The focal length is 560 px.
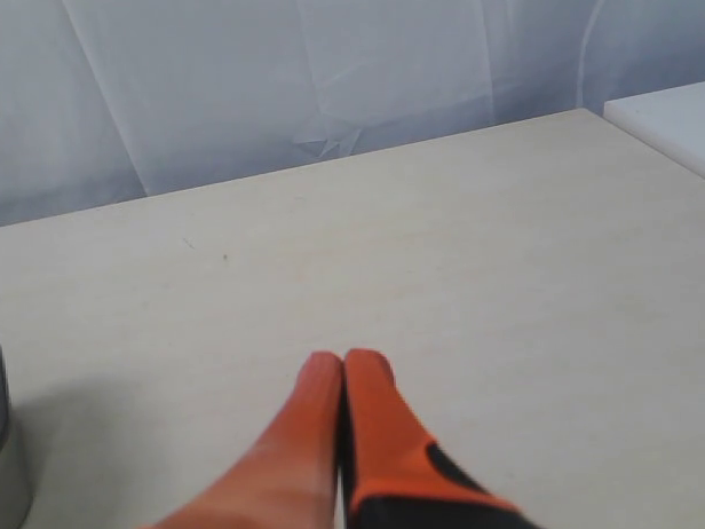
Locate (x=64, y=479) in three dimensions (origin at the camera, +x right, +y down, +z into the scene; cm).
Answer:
(-17.5, 13.0, 35.0)

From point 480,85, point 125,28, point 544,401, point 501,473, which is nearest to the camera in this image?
point 501,473

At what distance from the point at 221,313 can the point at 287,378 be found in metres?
0.10

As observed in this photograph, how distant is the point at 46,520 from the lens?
1.075 feet

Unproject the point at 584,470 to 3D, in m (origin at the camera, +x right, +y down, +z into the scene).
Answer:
(0.120, 0.106, 0.300)

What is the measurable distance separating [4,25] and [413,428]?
669 millimetres

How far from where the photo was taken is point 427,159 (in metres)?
0.63

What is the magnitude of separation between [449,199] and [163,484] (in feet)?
1.16

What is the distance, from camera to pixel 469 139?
0.66m

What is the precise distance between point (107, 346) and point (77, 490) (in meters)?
0.13

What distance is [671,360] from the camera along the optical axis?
0.35 meters

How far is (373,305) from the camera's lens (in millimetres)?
437

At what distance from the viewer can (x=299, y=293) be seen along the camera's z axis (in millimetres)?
465

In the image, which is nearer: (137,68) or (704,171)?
(704,171)

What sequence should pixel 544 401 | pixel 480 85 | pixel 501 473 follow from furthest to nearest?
pixel 480 85
pixel 544 401
pixel 501 473

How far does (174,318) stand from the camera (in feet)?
1.53

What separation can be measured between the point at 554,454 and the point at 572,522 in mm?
39

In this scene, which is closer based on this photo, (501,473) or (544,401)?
(501,473)

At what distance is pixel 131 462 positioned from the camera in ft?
1.16

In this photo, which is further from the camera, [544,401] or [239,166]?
[239,166]

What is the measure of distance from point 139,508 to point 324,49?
0.50 m

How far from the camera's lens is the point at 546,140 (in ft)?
2.05

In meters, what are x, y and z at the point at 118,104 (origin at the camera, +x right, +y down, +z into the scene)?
(-0.266, -0.182, 0.636)
